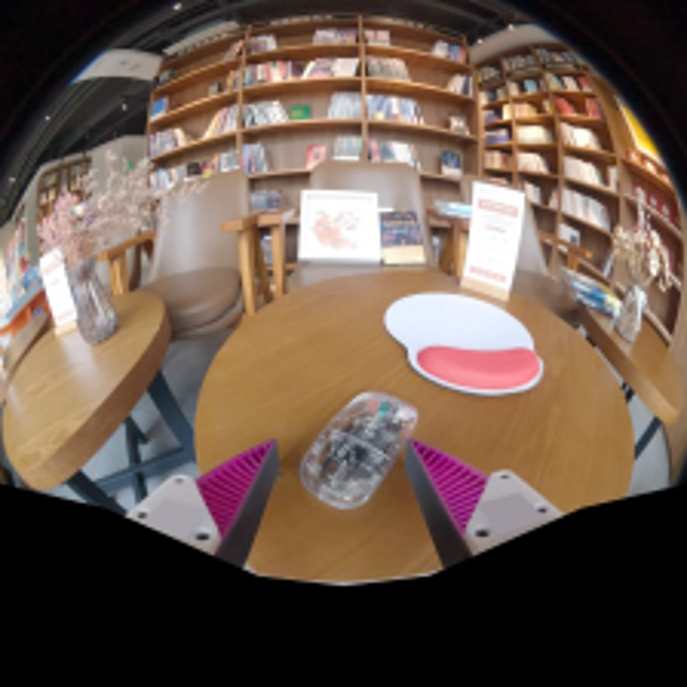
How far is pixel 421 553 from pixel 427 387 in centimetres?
17.1

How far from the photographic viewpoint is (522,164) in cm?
195.6

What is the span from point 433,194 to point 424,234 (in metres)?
1.35

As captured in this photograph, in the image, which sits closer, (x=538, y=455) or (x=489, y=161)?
(x=538, y=455)

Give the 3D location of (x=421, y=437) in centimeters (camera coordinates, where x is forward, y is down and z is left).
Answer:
(21.9, 8.3, -6.8)

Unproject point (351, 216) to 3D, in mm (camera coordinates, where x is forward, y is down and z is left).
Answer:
(927, -471, -28)

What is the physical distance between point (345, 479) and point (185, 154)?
8.311 feet

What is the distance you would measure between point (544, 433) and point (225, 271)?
3.378 ft

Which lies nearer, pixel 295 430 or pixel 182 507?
pixel 182 507

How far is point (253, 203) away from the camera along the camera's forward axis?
1.68 meters

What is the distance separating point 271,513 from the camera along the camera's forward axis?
0.521ft

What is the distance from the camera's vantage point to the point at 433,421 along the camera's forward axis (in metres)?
0.23

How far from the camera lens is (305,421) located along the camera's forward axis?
235 mm

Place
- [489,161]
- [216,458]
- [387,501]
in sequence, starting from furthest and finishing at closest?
[489,161] > [216,458] > [387,501]

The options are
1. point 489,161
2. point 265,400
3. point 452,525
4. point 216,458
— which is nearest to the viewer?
point 452,525

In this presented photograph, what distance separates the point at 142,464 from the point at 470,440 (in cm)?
80.6

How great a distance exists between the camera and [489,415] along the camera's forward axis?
0.764 feet

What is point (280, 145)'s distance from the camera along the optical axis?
1.65m

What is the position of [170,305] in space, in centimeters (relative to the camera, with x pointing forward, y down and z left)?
(67.6, -11.2, 51.9)

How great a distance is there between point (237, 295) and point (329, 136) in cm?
169.4

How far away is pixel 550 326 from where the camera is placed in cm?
38.0

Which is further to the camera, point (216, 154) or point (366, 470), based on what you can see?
point (216, 154)

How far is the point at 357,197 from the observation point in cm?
91.8
